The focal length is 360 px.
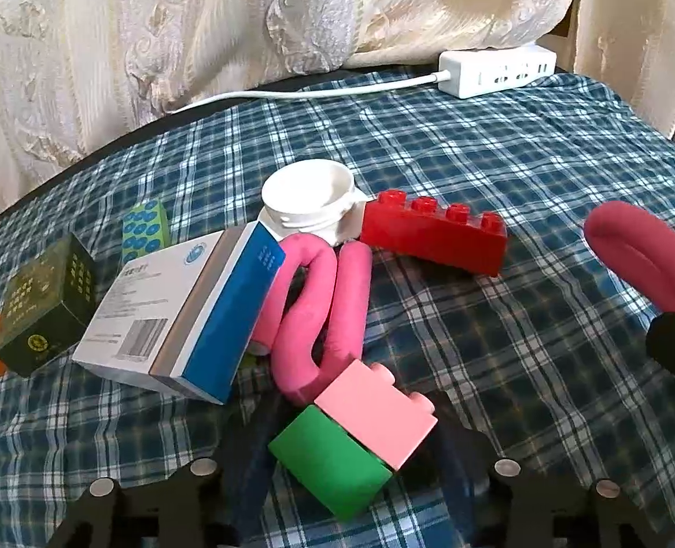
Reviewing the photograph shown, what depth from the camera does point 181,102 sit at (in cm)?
34.4

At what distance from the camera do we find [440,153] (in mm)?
231

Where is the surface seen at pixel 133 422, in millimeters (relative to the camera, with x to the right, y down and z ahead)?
(-92, 63, 129)

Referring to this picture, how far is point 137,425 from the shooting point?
0.419 ft

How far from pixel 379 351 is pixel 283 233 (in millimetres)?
79

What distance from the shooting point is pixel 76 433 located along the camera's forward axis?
0.125 metres

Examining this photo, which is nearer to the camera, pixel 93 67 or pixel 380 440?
pixel 380 440

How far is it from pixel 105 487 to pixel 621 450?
175 mm

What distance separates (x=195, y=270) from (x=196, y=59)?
295mm

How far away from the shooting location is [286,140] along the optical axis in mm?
268

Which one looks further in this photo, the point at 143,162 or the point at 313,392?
the point at 143,162

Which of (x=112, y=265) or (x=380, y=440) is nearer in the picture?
(x=380, y=440)

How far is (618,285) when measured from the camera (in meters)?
0.146

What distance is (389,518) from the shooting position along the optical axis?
0.322 feet

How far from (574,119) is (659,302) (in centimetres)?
27.6

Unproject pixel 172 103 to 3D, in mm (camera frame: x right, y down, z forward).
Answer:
(-186, -196, 339)

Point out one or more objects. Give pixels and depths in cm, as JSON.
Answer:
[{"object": "light pink foam roller", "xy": [318, 319], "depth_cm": 13.6}, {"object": "power strip", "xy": [497, 70], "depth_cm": 29.5}]

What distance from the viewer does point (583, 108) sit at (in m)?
0.298
